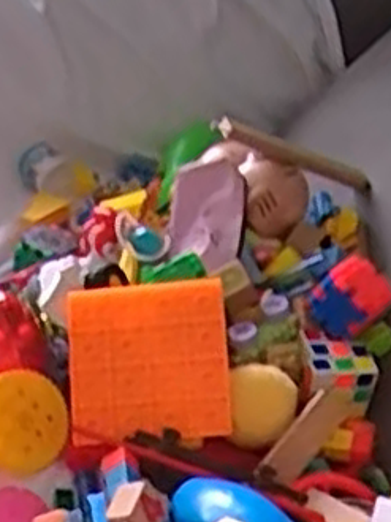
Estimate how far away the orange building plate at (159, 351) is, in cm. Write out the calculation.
Edge pixels: (189, 280), (189, 440)
Physical size: about 12.8 cm
Size in the image = 440 - 280 = 160 px
Focal length: about 1040 px
Distance = focal length * physical size / size in the image = 1040 * 12.8 / 160 = 83.2 cm
